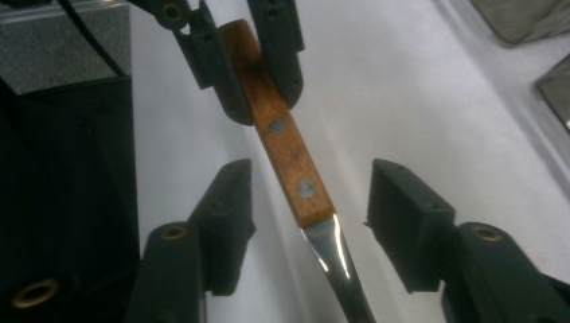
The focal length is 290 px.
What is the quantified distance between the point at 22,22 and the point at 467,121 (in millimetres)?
1279

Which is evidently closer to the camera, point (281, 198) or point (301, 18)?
point (281, 198)

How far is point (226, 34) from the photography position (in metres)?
0.12

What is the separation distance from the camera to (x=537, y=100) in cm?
17.9

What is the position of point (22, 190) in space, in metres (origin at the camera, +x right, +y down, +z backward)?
(-0.142, 0.016, -0.157)

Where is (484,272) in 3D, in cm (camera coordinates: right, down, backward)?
(3.6, 2.0, -5.2)

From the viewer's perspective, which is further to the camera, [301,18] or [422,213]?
[301,18]

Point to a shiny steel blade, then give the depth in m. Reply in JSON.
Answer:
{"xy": [336, 259], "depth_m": 0.093}

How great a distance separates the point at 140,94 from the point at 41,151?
0.274 feet

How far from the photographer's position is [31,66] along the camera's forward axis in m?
0.87

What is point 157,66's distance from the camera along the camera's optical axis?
175 mm

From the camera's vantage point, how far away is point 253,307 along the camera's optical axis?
0.13 meters

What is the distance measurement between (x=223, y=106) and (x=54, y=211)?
0.13m

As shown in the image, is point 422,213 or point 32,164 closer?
point 422,213

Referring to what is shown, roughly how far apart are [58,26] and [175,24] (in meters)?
1.16

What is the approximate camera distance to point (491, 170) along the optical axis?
6.25 inches

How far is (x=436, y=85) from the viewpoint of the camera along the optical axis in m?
0.18

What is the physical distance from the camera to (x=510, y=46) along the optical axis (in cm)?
19.5
